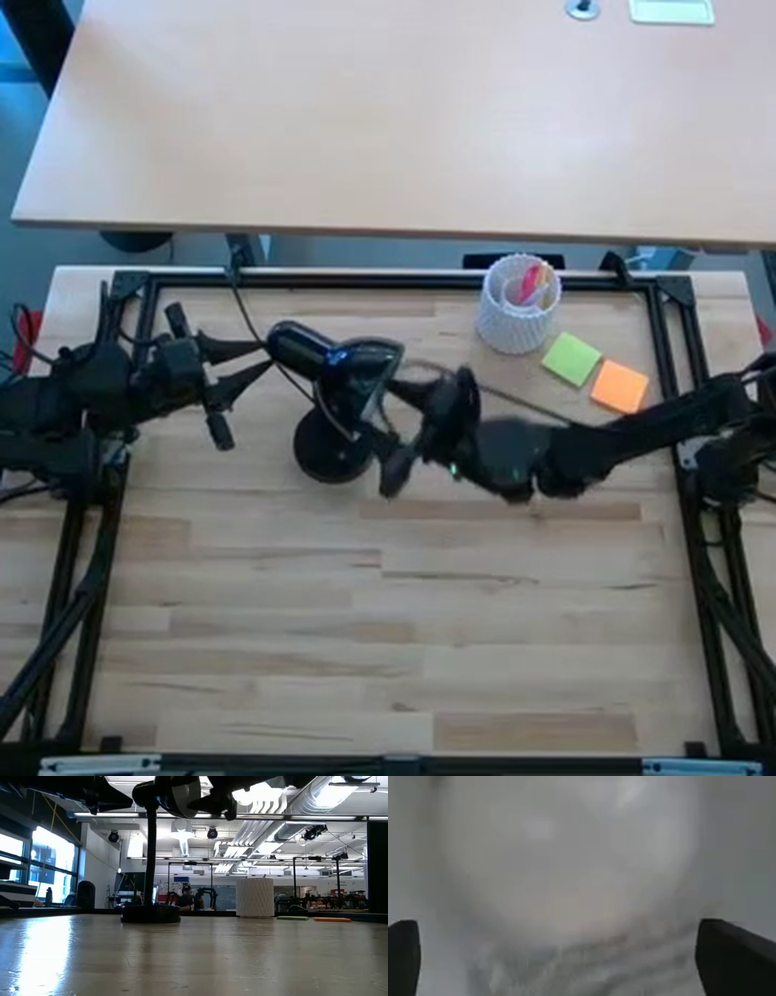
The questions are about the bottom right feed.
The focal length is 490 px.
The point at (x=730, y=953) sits 0.097 meters from the camera.
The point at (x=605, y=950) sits 0.166 meters from the camera.
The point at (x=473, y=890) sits 0.157 meters from the camera.
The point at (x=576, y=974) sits 0.168 meters from the camera.
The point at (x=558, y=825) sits 0.155 meters from the camera.
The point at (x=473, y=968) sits 0.163 meters from the camera.
